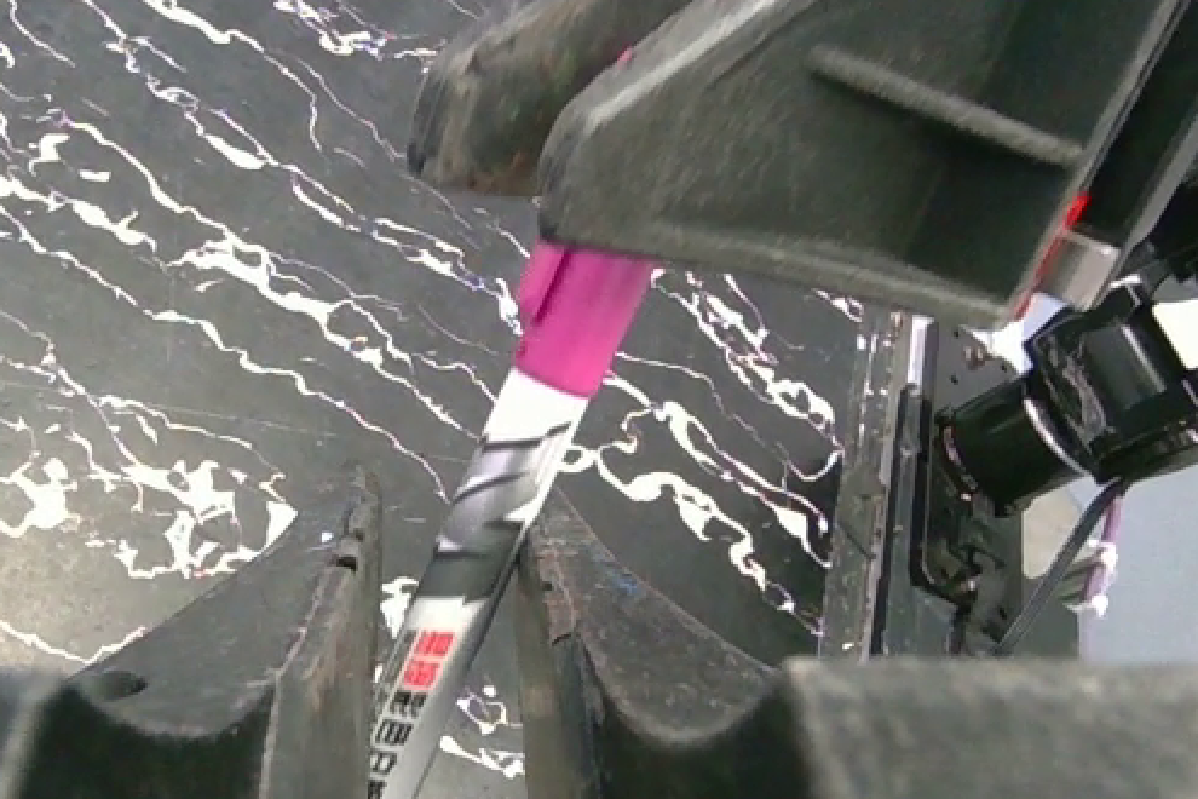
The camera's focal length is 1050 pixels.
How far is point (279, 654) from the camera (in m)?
0.08
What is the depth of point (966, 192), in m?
0.14
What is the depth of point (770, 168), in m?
0.11
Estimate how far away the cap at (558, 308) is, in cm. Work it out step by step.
Physical size: about 1.3 cm
Edges: (517, 292), (625, 335)
Size in the image = sqrt((625 - 517)^2 + (335 - 292)^2) = 116 px
Distance = focal length * physical size / size in the image = 1050 * 1.3 / 116 = 11.8 cm
